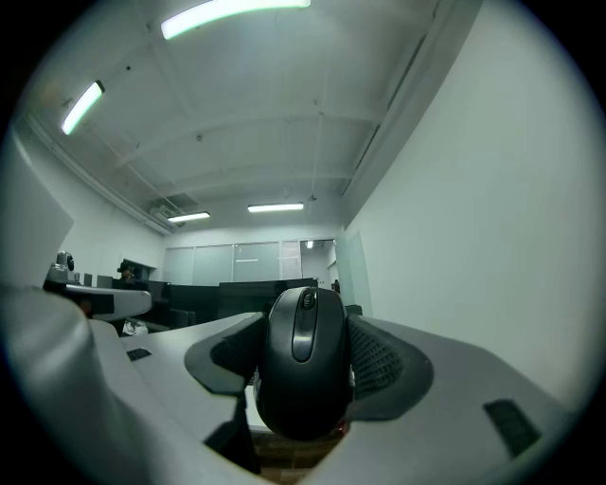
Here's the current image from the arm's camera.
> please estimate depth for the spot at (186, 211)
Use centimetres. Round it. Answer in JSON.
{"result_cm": 409}
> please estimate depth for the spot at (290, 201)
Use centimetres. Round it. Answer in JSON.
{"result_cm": 426}
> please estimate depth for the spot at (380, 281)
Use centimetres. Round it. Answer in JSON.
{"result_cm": 221}
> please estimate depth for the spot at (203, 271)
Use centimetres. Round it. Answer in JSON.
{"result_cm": 368}
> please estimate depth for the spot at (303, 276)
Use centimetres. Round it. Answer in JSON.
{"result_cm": 392}
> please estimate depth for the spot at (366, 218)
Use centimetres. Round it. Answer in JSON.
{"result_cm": 263}
